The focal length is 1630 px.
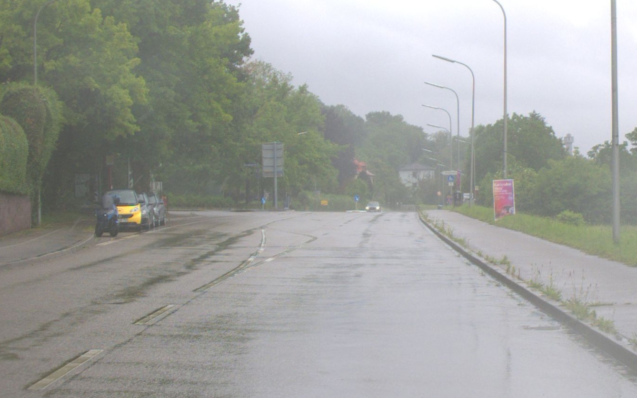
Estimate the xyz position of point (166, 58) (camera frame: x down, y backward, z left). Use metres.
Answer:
(-6.30, -74.23, 6.88)

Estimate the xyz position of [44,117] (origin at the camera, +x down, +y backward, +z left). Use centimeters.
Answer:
(-277, -5617, 937)

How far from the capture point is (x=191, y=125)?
76301 millimetres

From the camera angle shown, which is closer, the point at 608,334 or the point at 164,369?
the point at 164,369

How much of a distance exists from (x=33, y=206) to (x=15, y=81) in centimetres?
911

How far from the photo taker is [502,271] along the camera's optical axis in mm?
29390

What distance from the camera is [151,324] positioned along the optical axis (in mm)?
17872

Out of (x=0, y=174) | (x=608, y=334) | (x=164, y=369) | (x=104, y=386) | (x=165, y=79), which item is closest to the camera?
(x=104, y=386)

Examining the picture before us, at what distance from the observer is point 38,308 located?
19.8 m

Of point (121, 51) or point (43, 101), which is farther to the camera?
point (121, 51)

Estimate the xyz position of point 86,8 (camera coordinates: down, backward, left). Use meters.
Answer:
(-7.39, -64.05, 9.05)

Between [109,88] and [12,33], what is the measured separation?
4.32 metres

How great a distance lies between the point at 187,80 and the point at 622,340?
59.8 meters

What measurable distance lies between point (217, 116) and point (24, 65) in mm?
16118

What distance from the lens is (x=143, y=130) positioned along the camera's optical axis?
233 feet

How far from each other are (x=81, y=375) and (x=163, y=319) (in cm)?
527

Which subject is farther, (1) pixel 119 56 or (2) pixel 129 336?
(1) pixel 119 56

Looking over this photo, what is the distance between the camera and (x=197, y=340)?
53.1 feet

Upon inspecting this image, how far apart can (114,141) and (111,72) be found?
13433mm

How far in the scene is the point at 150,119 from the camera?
233 feet

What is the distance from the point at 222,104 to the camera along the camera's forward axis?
77.9 m

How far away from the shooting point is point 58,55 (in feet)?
207

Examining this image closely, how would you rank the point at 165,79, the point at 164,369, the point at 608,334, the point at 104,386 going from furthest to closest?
1. the point at 165,79
2. the point at 608,334
3. the point at 164,369
4. the point at 104,386
